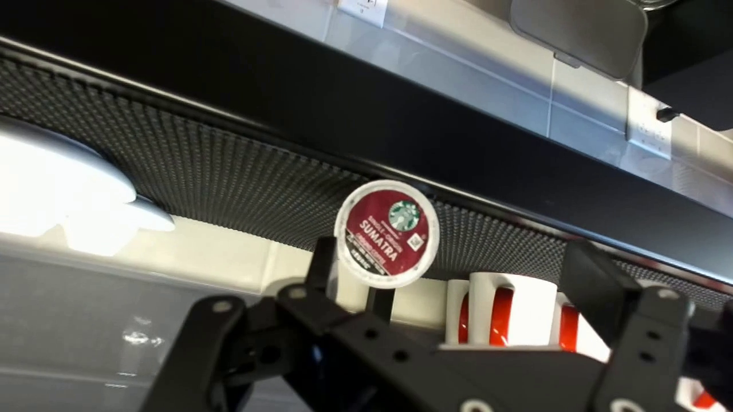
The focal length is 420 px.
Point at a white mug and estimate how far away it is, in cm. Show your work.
Position in the image: (510, 298)
Edge pixels: (468, 307), (552, 313)
Apparent span = √((552 − 468)² + (313 − 307)²) = 84 px
Actual span ≈ 8.2 cm
Depth = focal length × actual span / apparent span = 420 × 8.2 / 84 = 41.0 cm
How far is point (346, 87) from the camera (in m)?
0.188
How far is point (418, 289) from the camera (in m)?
0.548
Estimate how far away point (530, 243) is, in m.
0.269
